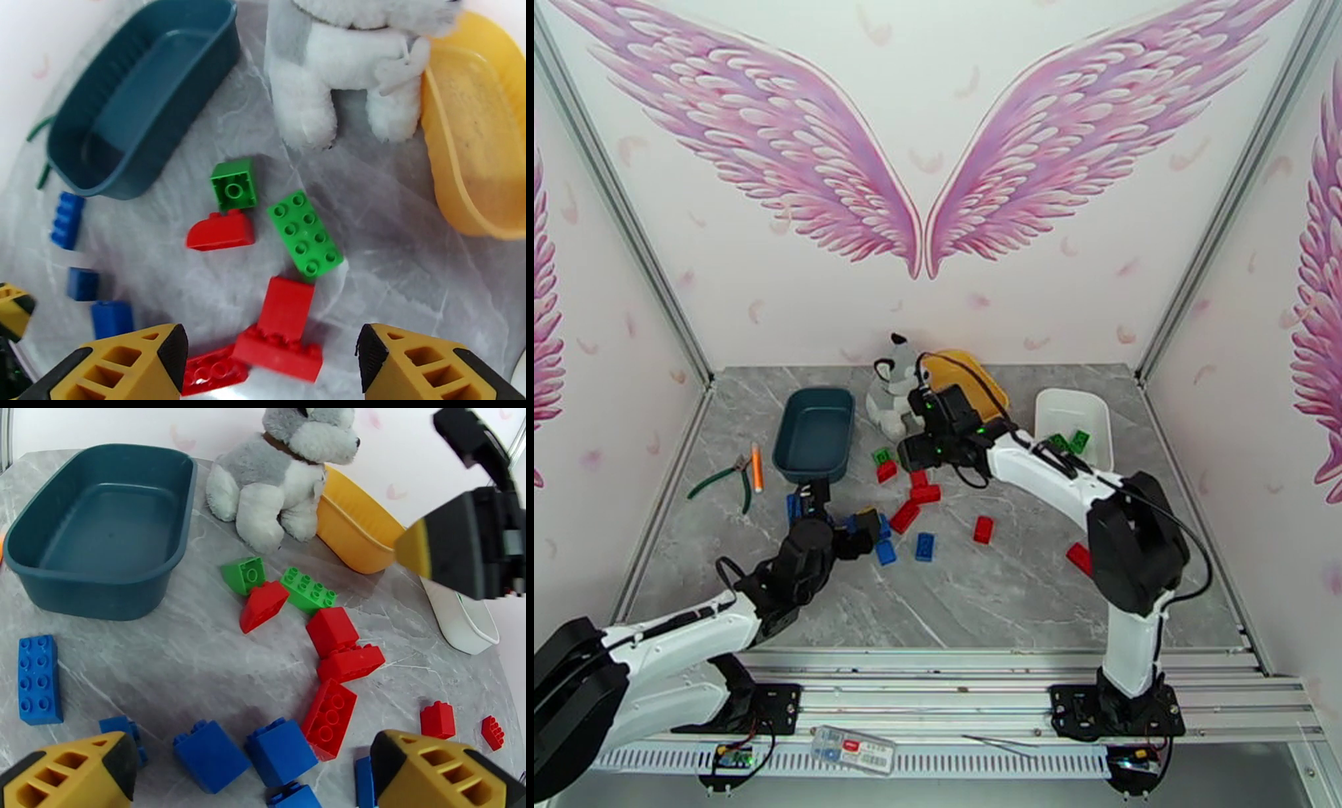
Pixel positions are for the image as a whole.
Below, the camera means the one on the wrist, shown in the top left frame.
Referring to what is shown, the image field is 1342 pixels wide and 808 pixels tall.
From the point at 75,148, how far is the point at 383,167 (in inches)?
13.27

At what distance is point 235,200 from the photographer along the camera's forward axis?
22.6 centimetres

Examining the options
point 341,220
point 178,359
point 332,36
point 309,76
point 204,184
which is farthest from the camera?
point 204,184

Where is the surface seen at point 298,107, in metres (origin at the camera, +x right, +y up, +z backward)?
(0.022, 0.072, -0.203)

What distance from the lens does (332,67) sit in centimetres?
15.8

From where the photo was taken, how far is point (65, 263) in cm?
25.6

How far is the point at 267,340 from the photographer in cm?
17.9

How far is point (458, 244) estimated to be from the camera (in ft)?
0.637

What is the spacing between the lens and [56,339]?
0.772ft

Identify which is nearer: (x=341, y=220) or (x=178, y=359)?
(x=178, y=359)

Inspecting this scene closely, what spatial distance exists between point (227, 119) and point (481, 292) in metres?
0.291

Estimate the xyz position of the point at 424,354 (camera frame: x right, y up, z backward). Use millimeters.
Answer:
(50, -49, -68)

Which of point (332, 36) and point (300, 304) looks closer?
point (332, 36)

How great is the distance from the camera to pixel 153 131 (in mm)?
204

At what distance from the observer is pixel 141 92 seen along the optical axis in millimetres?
288

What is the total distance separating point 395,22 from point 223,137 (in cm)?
18.7

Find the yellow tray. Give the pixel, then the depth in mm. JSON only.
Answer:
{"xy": [453, 211], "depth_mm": 173}
